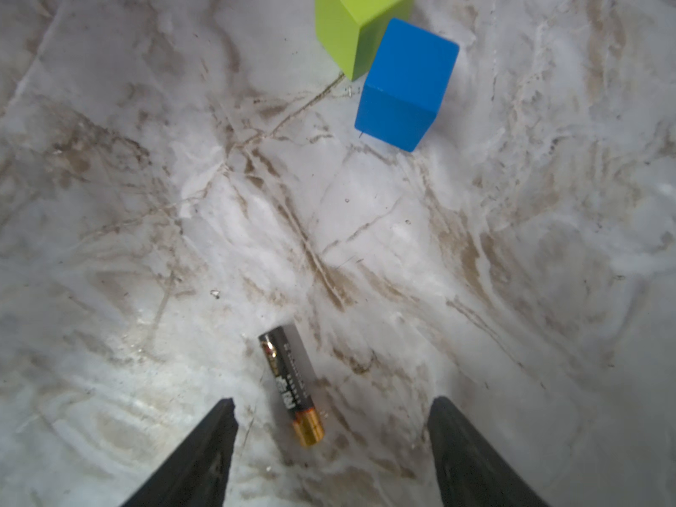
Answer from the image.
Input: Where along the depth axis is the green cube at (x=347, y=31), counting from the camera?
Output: 11.7 cm
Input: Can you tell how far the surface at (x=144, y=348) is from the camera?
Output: 11.6 cm
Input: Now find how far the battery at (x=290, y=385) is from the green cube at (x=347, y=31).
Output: 13.6 cm
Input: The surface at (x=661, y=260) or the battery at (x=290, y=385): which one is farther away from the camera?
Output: the surface at (x=661, y=260)
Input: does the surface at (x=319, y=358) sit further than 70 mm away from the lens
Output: yes
